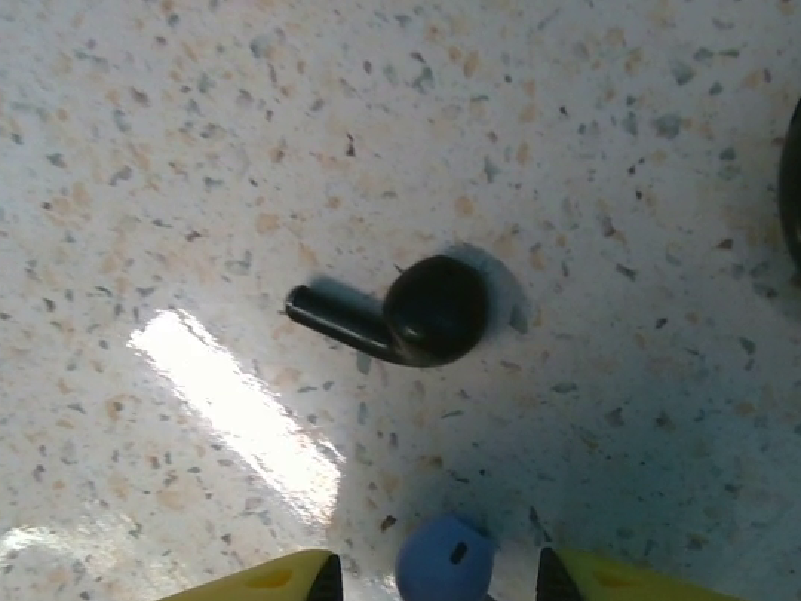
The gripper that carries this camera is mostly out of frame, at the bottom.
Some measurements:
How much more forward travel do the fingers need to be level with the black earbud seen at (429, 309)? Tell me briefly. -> 0.010m ahead.
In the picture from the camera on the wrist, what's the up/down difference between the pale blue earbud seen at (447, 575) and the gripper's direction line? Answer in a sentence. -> Go 0.002m up.
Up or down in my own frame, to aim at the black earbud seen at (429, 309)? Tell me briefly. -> Up, in the image.
